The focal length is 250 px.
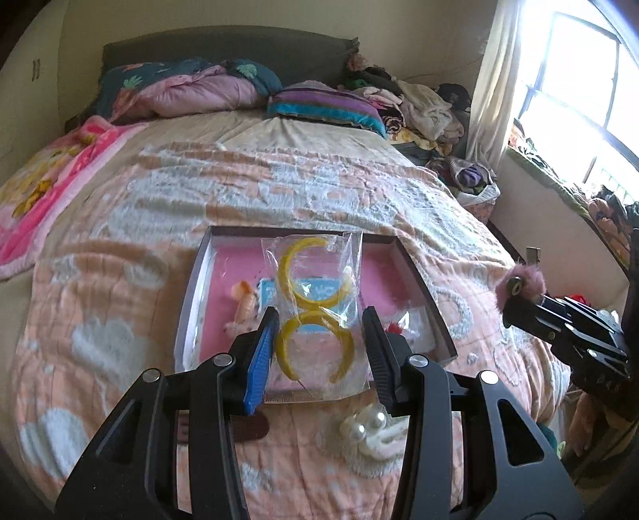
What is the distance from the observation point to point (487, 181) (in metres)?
1.330

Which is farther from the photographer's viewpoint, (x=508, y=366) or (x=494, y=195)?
(x=494, y=195)

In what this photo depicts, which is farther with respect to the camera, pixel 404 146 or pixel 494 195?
pixel 404 146

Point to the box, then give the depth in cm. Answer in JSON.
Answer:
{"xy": [187, 319], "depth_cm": 22.9}

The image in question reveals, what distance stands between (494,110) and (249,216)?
6.327ft

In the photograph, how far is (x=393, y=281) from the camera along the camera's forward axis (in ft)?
1.202

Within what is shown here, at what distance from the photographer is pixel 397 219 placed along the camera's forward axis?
506 millimetres

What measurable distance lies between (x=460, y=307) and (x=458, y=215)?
1.201 ft

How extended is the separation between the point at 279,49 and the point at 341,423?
6.909 ft

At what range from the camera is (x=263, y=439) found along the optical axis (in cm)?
17.9

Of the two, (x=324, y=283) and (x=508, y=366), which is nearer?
(x=324, y=283)

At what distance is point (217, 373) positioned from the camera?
0.224ft

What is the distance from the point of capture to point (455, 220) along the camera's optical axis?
0.574m

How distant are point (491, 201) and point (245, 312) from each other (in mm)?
1620

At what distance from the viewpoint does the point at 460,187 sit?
134.7cm

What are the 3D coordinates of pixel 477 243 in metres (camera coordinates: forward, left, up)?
(0.509, -0.385, 0.027)

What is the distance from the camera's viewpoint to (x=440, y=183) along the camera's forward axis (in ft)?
2.421

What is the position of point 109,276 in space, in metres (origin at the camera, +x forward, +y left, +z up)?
(0.253, 0.297, -0.031)
